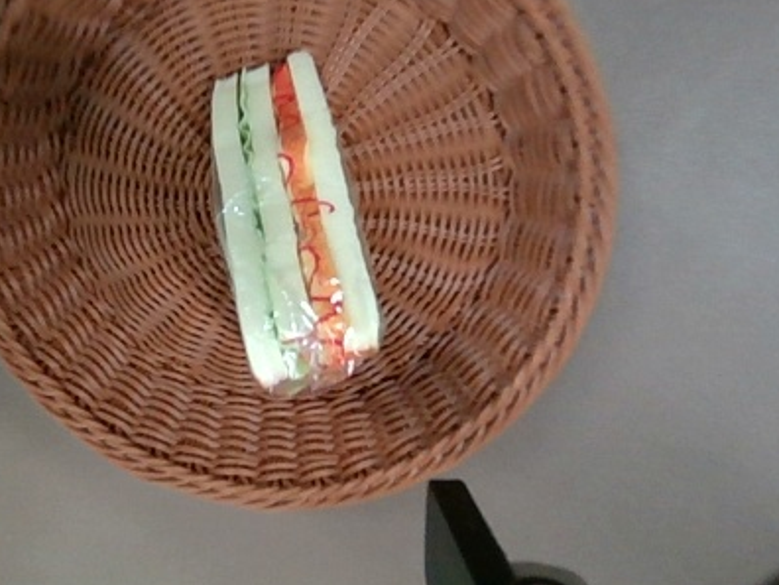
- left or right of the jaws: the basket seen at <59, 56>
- Left
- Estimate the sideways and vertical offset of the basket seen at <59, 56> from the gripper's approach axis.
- Left: 98 millimeters; up: 104 millimeters
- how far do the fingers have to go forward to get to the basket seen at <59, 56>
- ~208 millimeters
